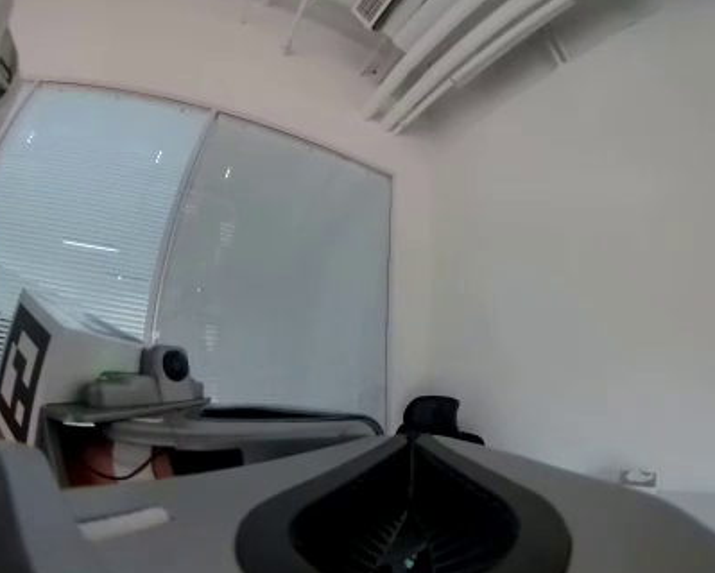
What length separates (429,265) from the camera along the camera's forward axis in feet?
5.802

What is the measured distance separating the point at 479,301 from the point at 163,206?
1.664 meters

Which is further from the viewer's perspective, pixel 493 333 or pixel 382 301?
pixel 382 301

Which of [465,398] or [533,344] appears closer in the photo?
[533,344]

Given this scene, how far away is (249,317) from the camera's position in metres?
1.246

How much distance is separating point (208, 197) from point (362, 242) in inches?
33.41

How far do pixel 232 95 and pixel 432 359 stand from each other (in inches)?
79.58

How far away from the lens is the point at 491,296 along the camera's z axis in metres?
1.304

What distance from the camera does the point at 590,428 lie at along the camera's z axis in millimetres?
737

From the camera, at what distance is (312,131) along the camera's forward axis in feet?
5.200

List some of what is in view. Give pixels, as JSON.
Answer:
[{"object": "tissue box", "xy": [640, 478]}]

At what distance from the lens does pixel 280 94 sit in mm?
1536

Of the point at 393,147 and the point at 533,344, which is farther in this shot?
the point at 393,147

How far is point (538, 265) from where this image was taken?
1084mm

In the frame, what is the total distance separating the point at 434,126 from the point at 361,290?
1.535m

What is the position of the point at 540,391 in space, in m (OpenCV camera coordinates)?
(0.800, 0.469, 0.972)

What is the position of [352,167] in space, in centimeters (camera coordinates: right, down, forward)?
(-4.9, -75.2, 165.5)

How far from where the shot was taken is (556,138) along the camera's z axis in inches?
41.22
